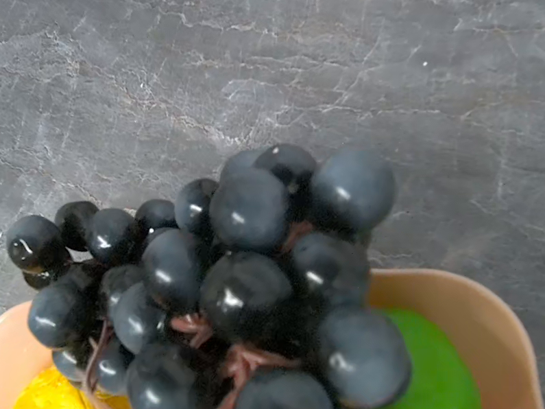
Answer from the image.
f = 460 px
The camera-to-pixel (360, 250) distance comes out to 3.8 inches.
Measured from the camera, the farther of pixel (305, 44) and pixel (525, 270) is pixel (305, 44).
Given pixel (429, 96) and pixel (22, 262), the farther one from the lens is pixel (429, 96).
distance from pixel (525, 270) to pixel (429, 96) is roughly 3.4 inches
